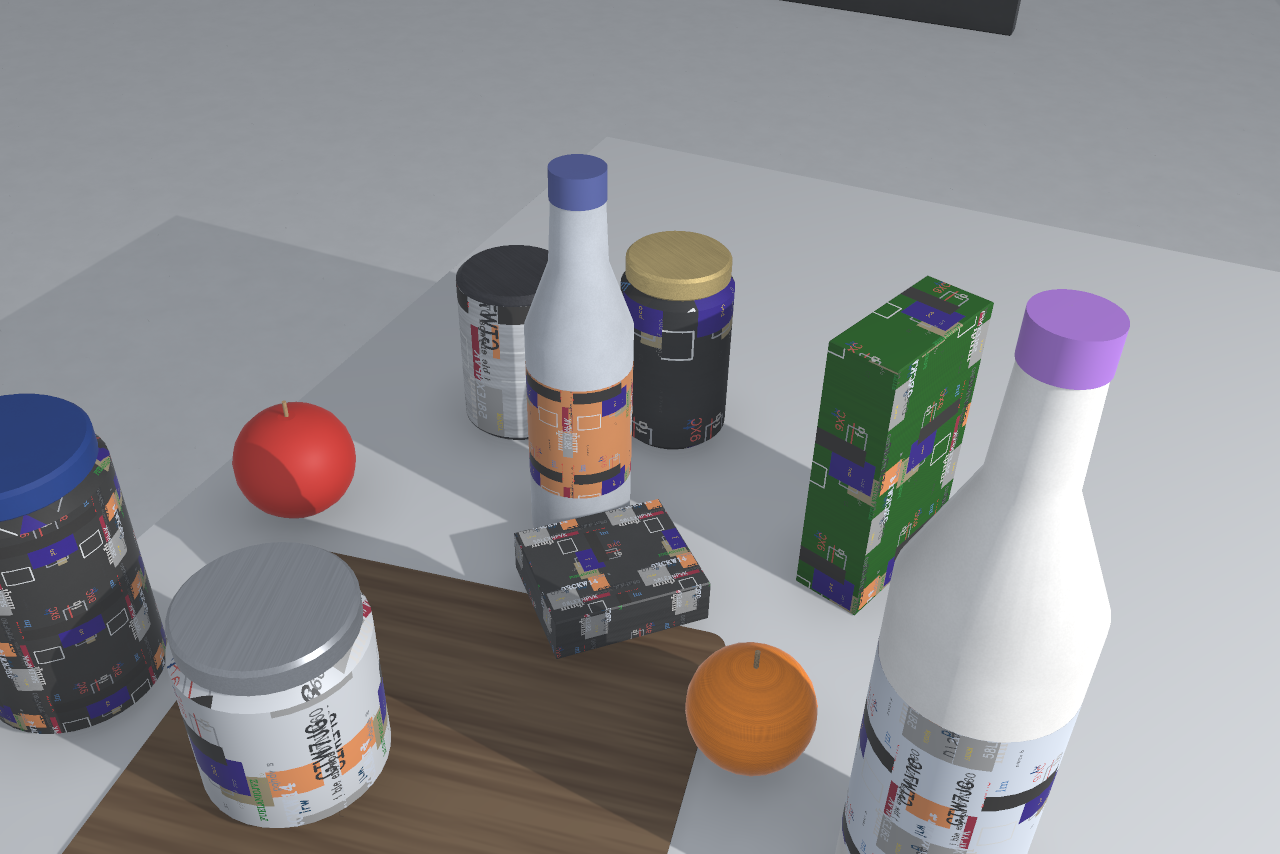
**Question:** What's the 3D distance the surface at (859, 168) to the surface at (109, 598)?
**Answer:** Approximately 92.5in.

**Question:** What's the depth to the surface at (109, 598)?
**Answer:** Approximately 22.3in.

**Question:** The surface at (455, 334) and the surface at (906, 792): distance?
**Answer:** Approximately 21.5in.

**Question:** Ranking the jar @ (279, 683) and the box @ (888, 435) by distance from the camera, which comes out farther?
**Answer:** The box.

